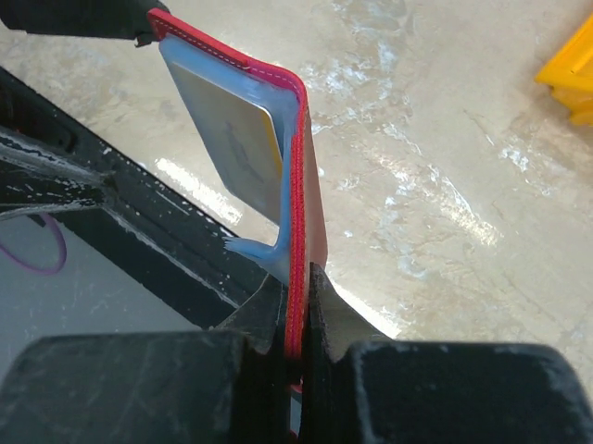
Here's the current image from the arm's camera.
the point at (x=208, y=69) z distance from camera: 127 mm.
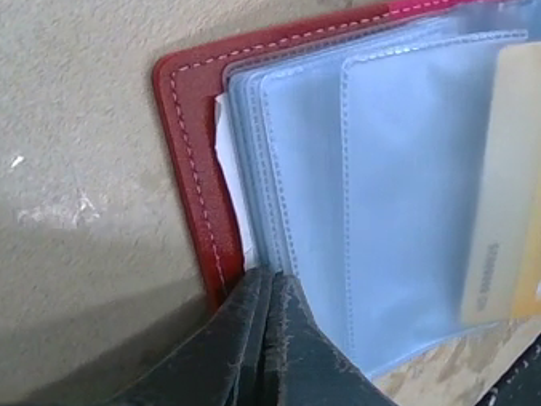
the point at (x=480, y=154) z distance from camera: 155 mm.
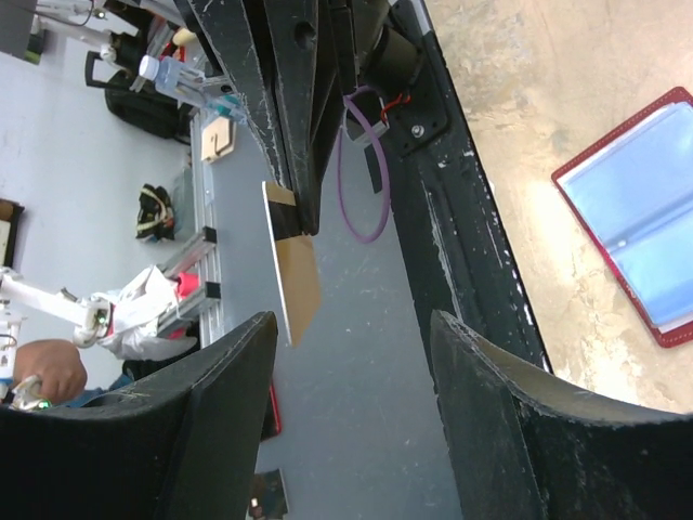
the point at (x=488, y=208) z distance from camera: 397 mm.
